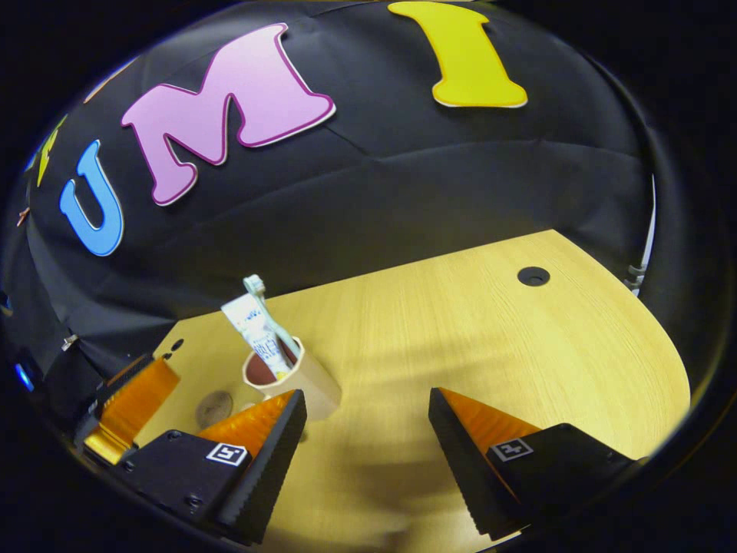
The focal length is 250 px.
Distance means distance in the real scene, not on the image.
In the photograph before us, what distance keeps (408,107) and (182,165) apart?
14.30 inches

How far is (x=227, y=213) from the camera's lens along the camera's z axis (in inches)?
14.24

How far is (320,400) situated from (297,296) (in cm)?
32.3

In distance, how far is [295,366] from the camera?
20.5cm

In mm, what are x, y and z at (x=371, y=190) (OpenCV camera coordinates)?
(5, -150, 359)

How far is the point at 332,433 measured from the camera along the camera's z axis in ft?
0.699

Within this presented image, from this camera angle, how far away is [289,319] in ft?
1.456

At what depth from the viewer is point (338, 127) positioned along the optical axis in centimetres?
28.7

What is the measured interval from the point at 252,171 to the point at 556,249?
522 millimetres

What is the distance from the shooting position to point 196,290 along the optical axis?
0.503 meters

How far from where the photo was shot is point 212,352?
0.429 m

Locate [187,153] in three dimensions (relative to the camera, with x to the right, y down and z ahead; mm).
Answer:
(-285, -227, 265)

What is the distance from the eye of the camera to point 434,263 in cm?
43.7

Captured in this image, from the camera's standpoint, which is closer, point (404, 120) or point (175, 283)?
point (404, 120)

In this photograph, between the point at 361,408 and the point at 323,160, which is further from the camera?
the point at 323,160

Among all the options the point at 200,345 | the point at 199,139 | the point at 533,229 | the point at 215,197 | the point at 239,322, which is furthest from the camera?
the point at 200,345

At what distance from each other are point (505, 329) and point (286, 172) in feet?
1.263
